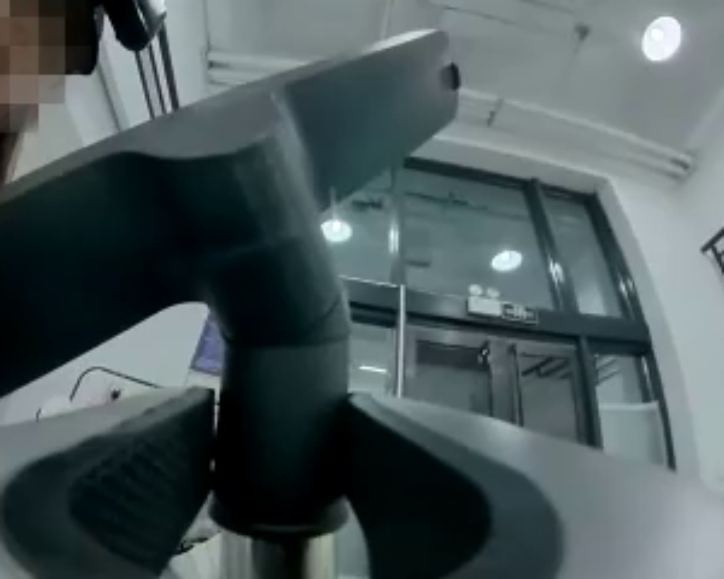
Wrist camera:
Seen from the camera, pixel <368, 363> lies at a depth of 284 centimetres.
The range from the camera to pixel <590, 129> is 387 centimetres.
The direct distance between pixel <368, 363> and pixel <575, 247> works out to 282 centimetres.
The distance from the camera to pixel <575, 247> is 401 centimetres.
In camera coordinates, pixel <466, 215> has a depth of 389 centimetres.
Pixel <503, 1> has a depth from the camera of 304 centimetres.
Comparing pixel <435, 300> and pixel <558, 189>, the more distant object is pixel <558, 189>.
